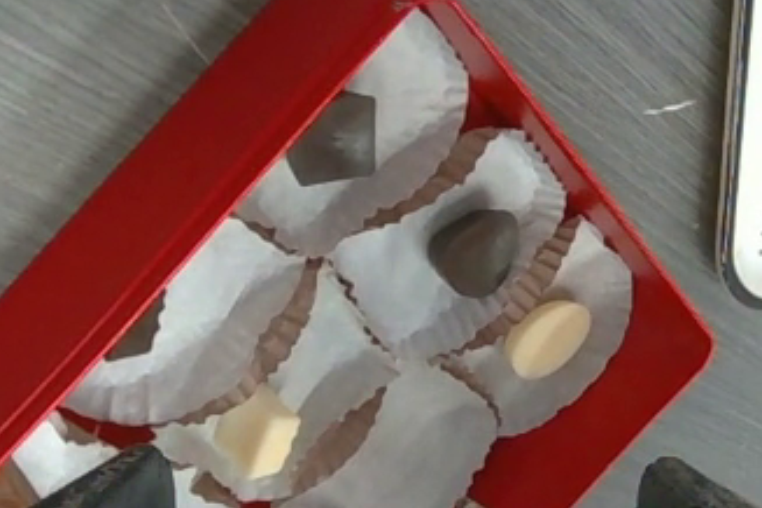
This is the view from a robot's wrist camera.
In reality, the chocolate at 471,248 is 0.032 m wide.
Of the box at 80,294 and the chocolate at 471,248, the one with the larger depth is the chocolate.
